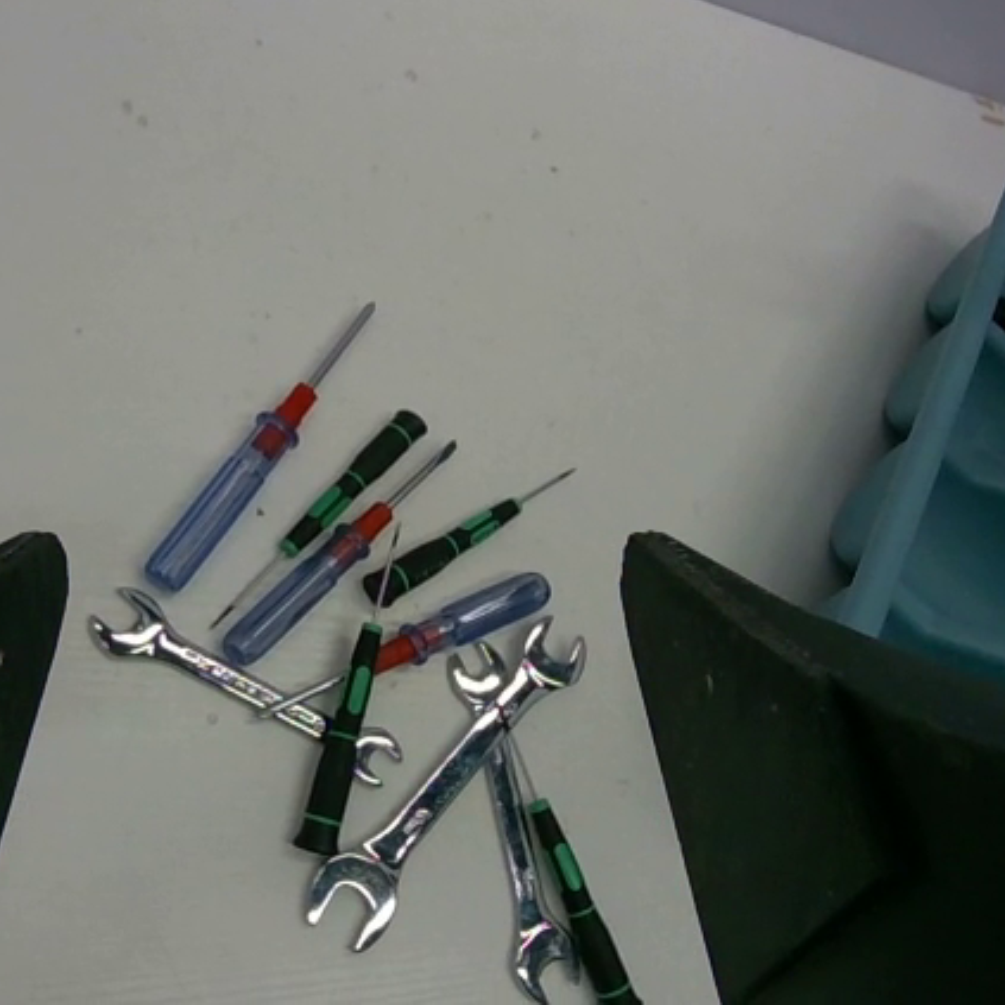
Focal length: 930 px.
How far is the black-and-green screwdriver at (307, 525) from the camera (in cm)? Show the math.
True size ≈ 14.2 cm
Edge pixels: (212, 621), (417, 416)
Size in pixels = √((417 − 212)² + (621 − 416)²) = 290 px
Distance from the camera = focal length × true size / size in pixels = 930 × 14.2 / 290 = 45.5 cm
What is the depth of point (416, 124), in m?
0.56
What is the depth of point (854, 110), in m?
0.75
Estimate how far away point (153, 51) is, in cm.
50.8
